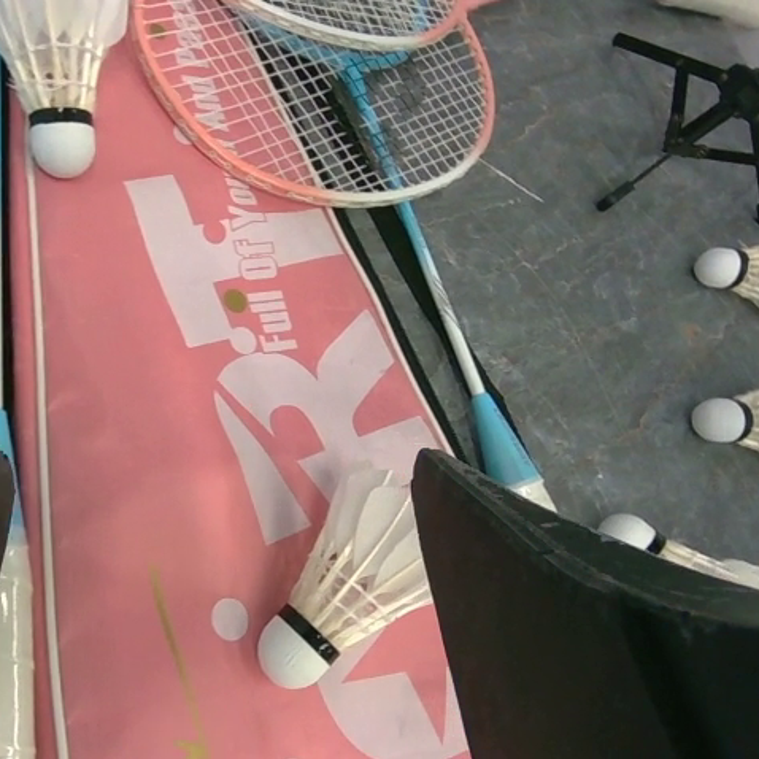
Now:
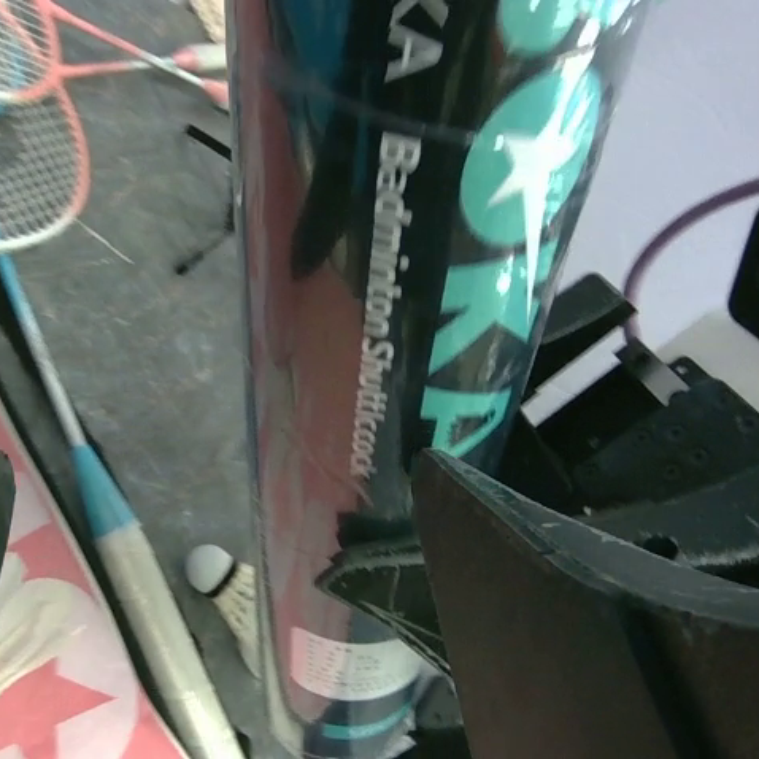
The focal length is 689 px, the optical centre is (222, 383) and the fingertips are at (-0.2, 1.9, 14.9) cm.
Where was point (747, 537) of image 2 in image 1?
out of view
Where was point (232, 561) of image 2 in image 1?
[656, 536]
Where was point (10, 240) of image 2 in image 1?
[411, 187]
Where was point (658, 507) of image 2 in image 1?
out of view
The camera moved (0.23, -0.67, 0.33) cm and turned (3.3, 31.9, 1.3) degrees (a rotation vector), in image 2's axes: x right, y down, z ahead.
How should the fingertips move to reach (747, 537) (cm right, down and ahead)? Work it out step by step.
In image 1: out of view, so can't triangulate
Depth ≈ 15.7 cm
Right of the camera ≈ 12.1 cm
Down from the camera ≈ 3.6 cm
From the fingertips = (right, down, depth) − fingertips = (12.1, 3.6, 15.7) − (-0.2, 1.9, 14.9) = (12.3, 1.7, 0.8) cm
Would the fingertips close on that exact spot? no
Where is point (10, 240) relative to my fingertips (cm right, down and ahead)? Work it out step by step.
In image 1: (411, 187)
Lens distortion: small
Corrected for the turn = (411, 187) rotated by (-3.3, -31.9, -1.3) degrees = (13, 229)
Shift in y = 229 − 240 = -11 px
Pixels from centre = 229 − 383 = -154 px
Depth = (focal length × move down − pixels from centre × move ahead) ÷ shift = (689 × (-0.67) − (-154) × 0.33) ÷ (-11) = (-461.63 − (-50.82)) ÷ (-11) = -410.81 ÷ (-11) = 37.3 cm
Right of the camera = (x − centre x) × depth ÷ focal length = (10 − 222) × 37.3 ÷ 689 = -11.5 cm
Down from the camera = (y − centre y) × depth ÷ focal length = (240 − 383) × 37.3 ÷ 689 = -7.7 cm
From the fingertips = (right, down, depth) − fingertips = (-11.5, -7.7, 37.3) − (-0.2, 1.9, 14.9) = (-11.3, -9.6, 22.4) cm
Would the fingertips close on that exact spot? no
